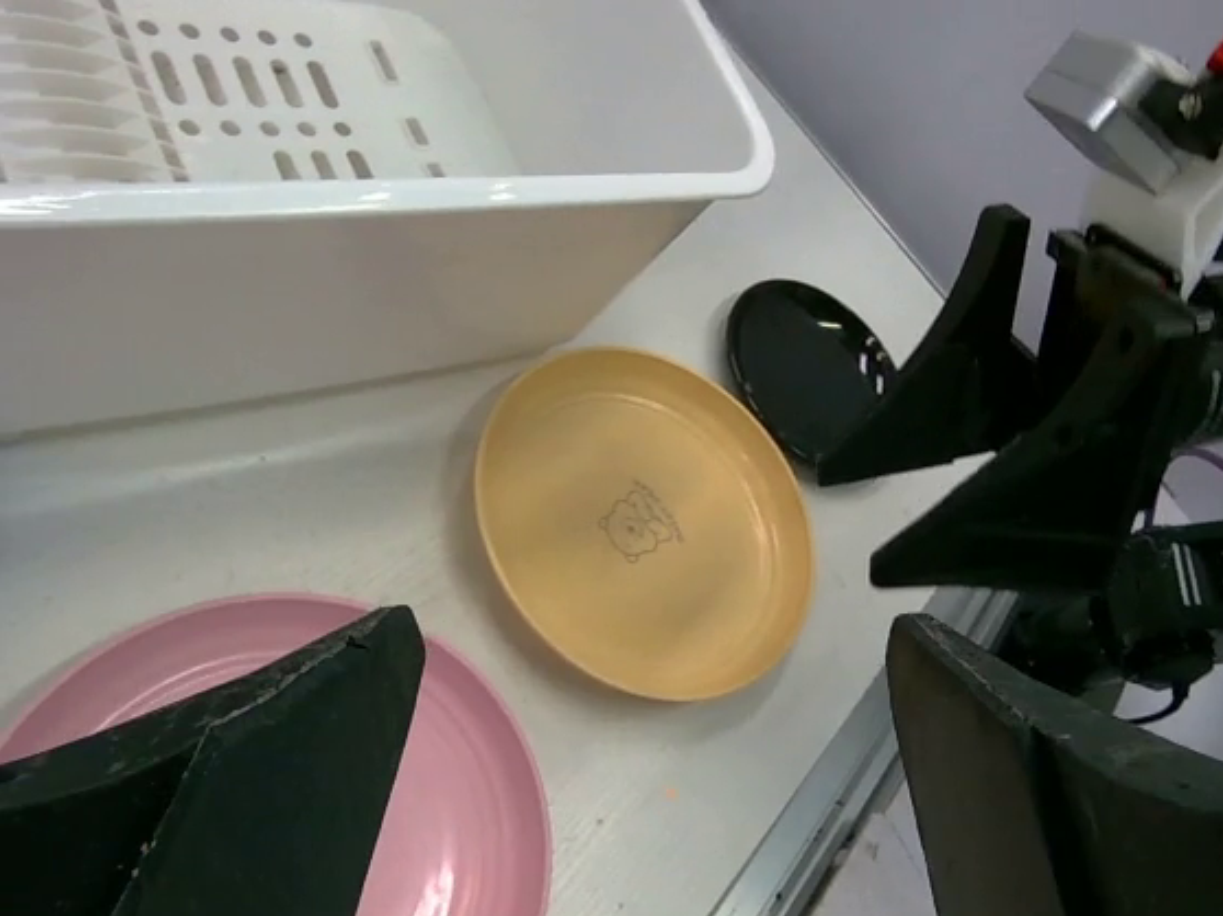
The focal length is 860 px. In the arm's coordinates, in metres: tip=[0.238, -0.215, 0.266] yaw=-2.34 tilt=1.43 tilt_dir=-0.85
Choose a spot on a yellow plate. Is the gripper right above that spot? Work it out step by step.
Yellow plate: at (641, 509)
Spot straight below the gripper: (349, 847)
Gap right in the image ≈ 0.117 m
Gap up in the image ≈ 0.187 m
Image right, in the arm's axes = (cos(yaw), sin(yaw)) = (cos(-2.34), sin(-2.34)) = (-0.696, -0.718)
Image up, in the arm's axes = (-sin(yaw), cos(yaw)) = (0.718, -0.696)
Move = gap right · image right + gap up · image up = 0.117 · (-0.696, -0.718) + 0.187 · (0.718, -0.696) = (0.053, -0.214) m
New position = tip + move = (0.238, -0.215) + (0.053, -0.214) = (0.291, -0.429) m
Distance to move = √(0.053² + (-0.214)²) = 0.220 m
Lined up (within 0.02 m)? 0.220 ≥ 0.02, so no
